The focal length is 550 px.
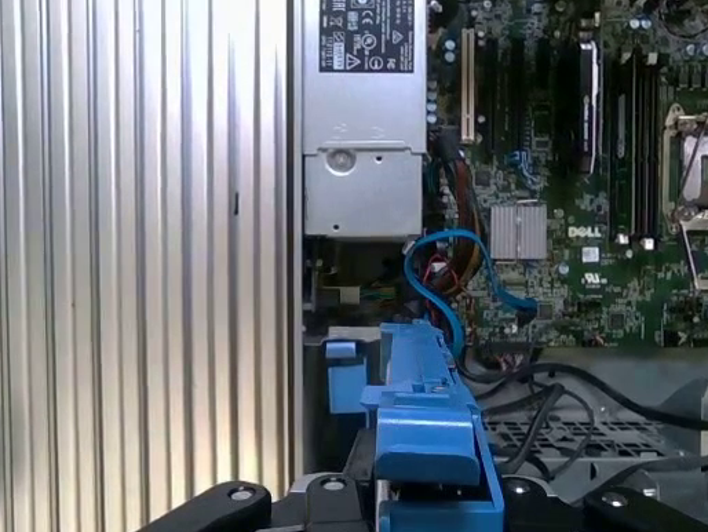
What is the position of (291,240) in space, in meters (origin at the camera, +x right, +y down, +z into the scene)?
(-0.034, -0.014, 0.297)

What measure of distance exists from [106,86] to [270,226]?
17.8cm

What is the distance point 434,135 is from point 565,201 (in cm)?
12.2

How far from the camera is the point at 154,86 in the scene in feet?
1.501

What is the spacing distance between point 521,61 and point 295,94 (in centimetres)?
22.4

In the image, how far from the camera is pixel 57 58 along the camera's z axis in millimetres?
458

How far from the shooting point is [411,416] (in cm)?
12.1

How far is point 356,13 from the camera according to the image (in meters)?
0.291

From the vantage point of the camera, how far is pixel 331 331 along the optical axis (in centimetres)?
30.0

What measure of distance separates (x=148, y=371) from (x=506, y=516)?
0.407 m

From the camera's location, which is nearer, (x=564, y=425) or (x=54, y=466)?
(x=564, y=425)

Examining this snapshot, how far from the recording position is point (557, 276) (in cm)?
43.0

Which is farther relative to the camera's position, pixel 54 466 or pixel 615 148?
pixel 54 466

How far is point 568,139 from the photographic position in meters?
0.386

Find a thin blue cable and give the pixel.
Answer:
(449, 234)

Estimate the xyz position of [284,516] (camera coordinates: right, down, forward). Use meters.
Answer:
(-0.015, 0.052, 0.113)

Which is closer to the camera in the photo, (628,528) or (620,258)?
(628,528)

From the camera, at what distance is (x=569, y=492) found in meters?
0.352
